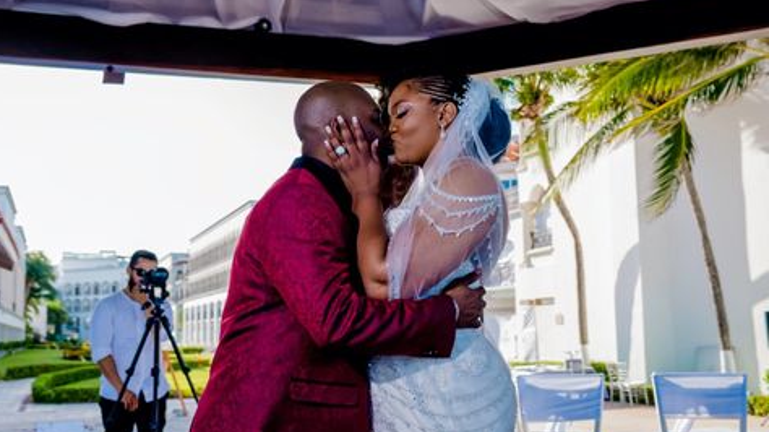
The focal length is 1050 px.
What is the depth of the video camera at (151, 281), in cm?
670.7
